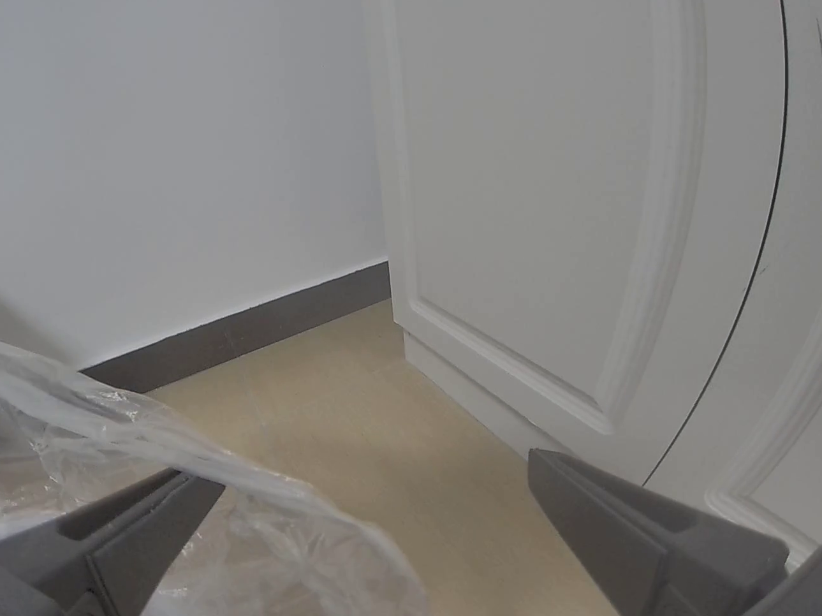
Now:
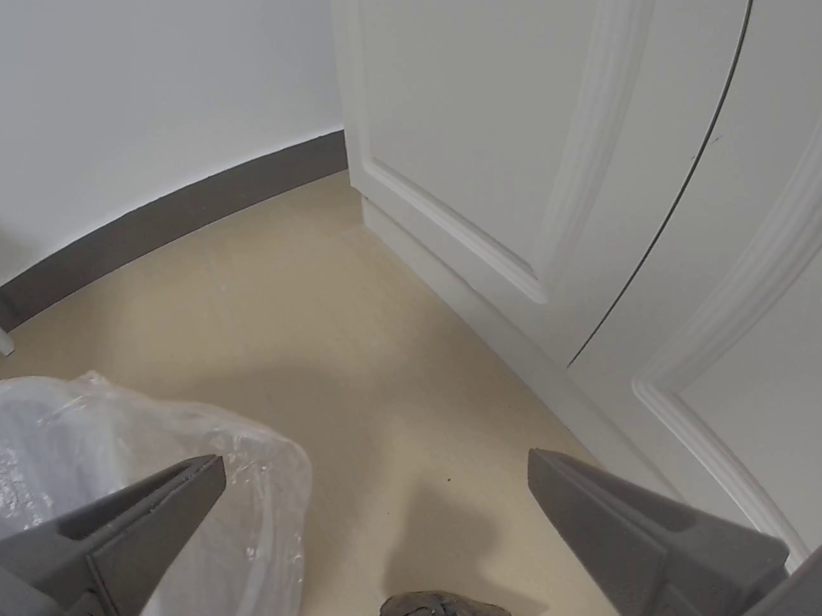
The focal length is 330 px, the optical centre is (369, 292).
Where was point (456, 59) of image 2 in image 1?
[512, 210]
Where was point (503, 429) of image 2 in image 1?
[573, 562]
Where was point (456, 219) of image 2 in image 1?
[513, 357]
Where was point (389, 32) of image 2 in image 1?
[441, 182]
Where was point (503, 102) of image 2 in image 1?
[562, 250]
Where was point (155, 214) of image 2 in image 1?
[194, 341]
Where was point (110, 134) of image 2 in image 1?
[157, 259]
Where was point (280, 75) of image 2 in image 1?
[321, 214]
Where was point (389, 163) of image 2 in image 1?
[438, 303]
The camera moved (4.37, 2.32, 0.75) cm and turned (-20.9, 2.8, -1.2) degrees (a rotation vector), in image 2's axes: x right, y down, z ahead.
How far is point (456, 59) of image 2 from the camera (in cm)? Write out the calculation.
In image 1: (512, 210)
Lens distortion: too large to triangulate
Estimated depth ≈ 21.8 cm
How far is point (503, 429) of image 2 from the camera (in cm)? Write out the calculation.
In image 1: (573, 562)
Lens distortion: too large to triangulate
Estimated depth ≈ 33.3 cm
